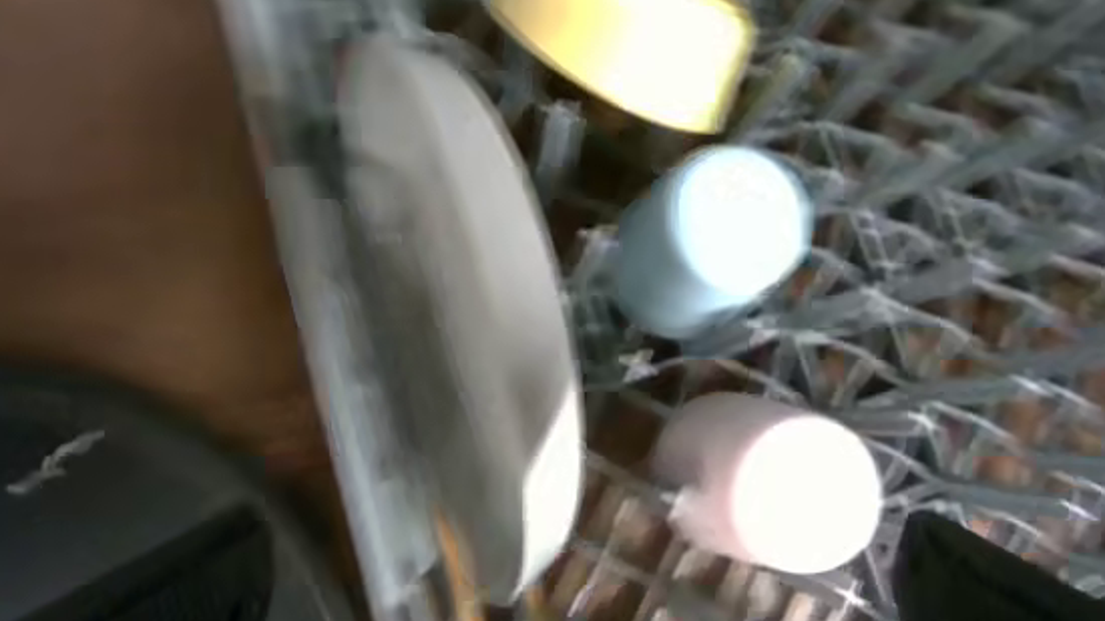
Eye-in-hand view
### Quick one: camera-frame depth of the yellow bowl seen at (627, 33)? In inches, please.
9.9

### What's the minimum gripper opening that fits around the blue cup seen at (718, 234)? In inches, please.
2.4

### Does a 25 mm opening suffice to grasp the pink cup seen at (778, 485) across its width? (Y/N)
N

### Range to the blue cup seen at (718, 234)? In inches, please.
9.6

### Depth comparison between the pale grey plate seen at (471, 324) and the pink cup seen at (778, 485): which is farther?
pink cup

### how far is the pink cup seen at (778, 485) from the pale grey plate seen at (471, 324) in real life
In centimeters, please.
13.8

